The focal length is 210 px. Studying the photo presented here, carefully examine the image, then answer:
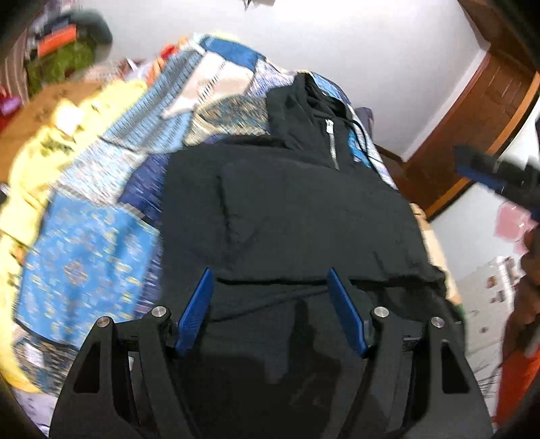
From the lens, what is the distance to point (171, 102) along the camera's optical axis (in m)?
0.42

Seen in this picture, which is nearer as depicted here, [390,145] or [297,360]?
[297,360]

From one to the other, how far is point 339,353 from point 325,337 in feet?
0.06

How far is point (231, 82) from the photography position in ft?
1.56

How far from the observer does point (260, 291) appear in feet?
0.51

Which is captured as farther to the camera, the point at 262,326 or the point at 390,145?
the point at 390,145

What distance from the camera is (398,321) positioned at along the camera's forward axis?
0.207 feet

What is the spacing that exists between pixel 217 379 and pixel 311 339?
0.243ft

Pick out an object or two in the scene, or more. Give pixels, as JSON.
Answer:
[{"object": "black hoodie", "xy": [297, 216]}, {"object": "drawcord", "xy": [363, 142]}]

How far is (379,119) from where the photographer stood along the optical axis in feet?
5.08

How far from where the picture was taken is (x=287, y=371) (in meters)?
0.12

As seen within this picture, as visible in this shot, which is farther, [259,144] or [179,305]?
[259,144]

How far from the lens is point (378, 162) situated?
588 millimetres

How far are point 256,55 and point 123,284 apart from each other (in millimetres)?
757

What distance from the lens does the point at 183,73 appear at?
0.41 m

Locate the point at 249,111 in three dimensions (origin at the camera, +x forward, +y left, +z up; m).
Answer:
(0.358, 0.040, 0.202)

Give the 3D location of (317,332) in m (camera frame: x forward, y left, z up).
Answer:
(0.138, -0.036, -0.088)

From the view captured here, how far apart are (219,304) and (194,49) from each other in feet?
2.05
